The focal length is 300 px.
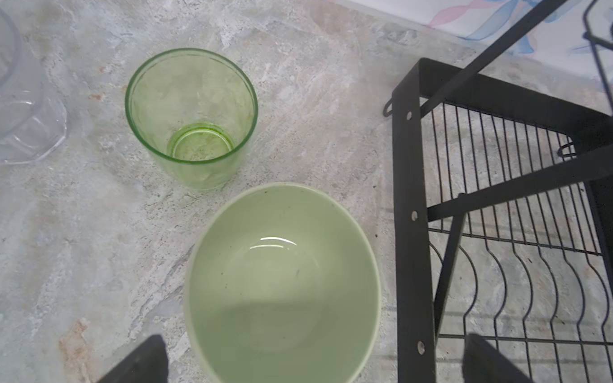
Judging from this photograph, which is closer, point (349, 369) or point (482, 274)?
point (349, 369)

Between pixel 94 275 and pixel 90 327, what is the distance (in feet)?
0.112

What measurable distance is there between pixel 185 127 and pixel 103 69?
0.093 metres

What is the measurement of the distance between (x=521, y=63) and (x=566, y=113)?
0.143 meters

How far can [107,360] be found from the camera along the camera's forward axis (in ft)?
0.753

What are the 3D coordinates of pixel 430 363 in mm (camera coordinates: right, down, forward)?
(88, 113, 215)

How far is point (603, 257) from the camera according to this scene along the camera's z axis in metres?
0.349

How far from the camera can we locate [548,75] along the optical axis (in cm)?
46.6

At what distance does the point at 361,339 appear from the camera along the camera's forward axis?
185mm

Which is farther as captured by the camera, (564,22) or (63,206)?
(564,22)

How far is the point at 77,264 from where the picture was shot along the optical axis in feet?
0.788

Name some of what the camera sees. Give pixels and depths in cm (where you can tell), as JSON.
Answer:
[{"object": "green bowl", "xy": [285, 297], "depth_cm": 23.6}, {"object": "tumbler", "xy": [192, 116]}]

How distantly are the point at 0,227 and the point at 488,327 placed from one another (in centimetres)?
41.8

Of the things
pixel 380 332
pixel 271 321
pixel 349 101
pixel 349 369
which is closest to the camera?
pixel 349 369

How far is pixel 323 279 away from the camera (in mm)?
237

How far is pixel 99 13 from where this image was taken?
300mm

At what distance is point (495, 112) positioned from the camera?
0.367m

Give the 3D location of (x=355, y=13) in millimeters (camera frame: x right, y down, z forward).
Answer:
(65, -221, 388)
